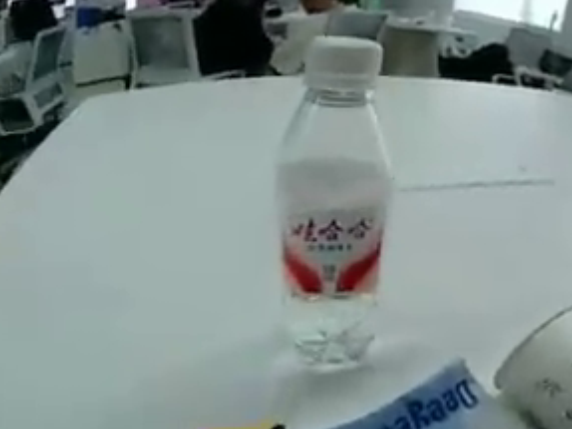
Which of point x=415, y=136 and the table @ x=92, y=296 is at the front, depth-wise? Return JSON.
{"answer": "table @ x=92, y=296"}

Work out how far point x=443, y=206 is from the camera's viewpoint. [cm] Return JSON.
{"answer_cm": 40.8}

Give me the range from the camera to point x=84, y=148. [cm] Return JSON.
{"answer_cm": 59.1}

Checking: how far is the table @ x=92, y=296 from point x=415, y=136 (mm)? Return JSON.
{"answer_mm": 485}

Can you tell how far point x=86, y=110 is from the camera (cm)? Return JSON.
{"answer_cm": 79.2}

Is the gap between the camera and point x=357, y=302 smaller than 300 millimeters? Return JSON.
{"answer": true}

